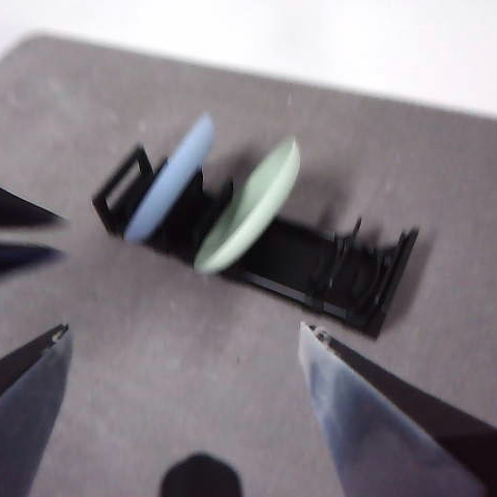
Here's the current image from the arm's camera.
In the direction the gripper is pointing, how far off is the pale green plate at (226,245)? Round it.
About 35 cm
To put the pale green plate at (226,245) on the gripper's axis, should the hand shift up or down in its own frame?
Down
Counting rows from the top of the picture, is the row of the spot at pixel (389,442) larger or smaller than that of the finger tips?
Larger
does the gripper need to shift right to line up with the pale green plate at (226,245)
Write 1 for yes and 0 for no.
1
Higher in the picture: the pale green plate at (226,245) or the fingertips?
The pale green plate at (226,245)
